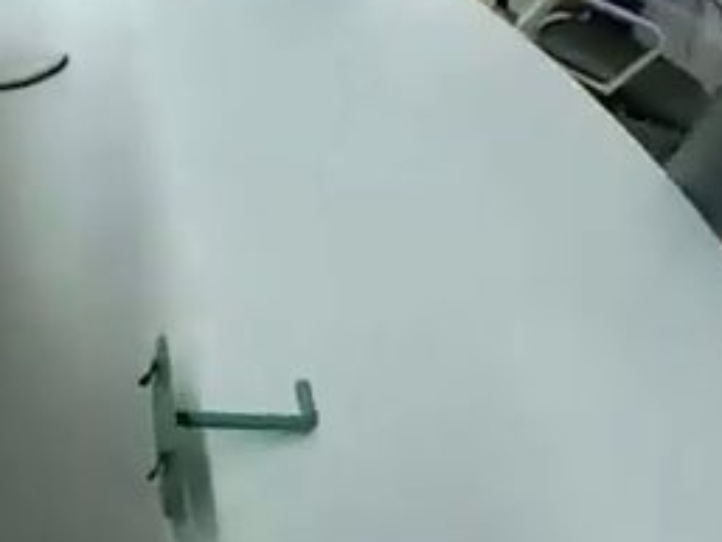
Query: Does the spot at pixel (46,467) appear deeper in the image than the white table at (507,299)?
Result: No.
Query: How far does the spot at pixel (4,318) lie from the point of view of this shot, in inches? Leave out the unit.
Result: 6.3
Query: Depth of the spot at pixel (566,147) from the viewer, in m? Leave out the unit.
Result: 0.288
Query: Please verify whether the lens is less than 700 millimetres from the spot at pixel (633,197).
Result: Yes.
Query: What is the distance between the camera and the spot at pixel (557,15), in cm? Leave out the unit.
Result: 164.5
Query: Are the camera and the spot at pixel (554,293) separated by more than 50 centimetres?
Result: No.
